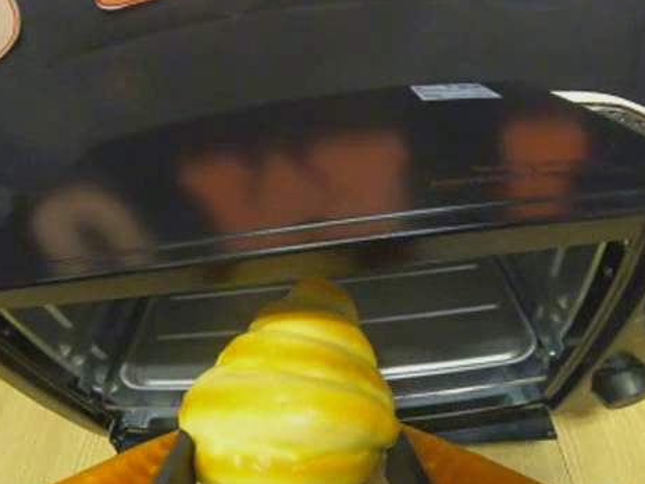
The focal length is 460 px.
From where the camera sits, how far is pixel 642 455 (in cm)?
21.7

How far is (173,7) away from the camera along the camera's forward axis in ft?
1.82

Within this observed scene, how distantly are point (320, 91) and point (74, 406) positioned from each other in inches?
22.66

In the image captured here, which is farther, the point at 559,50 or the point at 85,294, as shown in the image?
the point at 559,50

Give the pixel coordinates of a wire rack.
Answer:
(462,321)

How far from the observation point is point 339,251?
0.14 m

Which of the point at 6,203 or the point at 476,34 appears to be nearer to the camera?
the point at 476,34

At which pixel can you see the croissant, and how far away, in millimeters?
(288, 419), 127 millimeters

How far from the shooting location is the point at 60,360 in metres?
0.23

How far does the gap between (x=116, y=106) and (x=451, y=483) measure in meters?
0.75

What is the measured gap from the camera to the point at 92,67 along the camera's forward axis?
612 mm

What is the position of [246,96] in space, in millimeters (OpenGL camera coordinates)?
(-111, 256, -655)

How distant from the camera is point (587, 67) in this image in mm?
579

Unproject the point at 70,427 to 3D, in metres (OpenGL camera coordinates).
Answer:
(-0.212, -0.176, -0.309)

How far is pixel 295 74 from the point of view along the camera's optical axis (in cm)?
63.1

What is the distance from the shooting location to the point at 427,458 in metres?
0.12

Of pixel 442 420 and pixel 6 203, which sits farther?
pixel 6 203

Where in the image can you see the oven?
[364,224]

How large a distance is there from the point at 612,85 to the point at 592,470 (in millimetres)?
666

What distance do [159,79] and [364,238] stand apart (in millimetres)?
631
